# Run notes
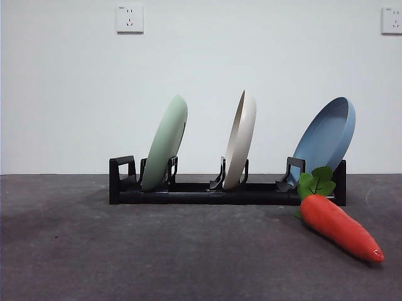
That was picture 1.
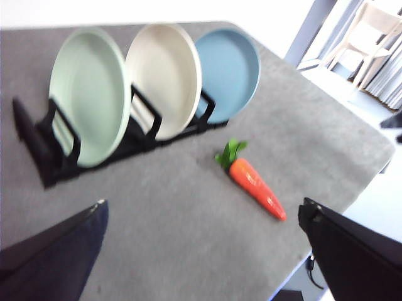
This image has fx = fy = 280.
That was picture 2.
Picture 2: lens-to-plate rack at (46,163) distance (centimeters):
40.2
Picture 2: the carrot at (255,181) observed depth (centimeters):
53.8
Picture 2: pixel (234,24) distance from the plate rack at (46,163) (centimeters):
102.6
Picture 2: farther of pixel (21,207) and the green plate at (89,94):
green plate at (89,94)
